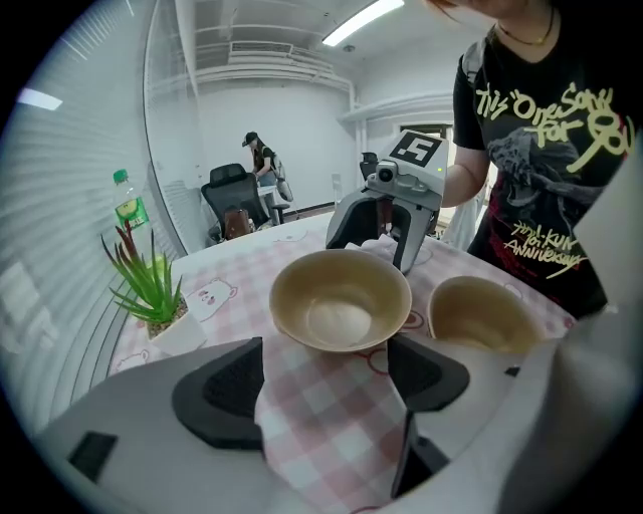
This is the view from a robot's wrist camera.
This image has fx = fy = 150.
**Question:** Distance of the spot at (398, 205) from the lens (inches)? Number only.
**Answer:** 6.6

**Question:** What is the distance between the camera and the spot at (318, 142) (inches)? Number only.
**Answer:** 108.1

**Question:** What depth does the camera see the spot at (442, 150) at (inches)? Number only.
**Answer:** 5.0

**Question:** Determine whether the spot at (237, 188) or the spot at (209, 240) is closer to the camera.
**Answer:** spot at (209, 240)

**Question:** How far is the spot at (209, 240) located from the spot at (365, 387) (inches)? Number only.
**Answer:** 54.3

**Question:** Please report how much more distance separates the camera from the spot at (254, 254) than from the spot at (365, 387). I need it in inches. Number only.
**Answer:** 7.5

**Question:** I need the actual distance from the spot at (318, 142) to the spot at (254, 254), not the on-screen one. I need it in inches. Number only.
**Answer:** 138.1

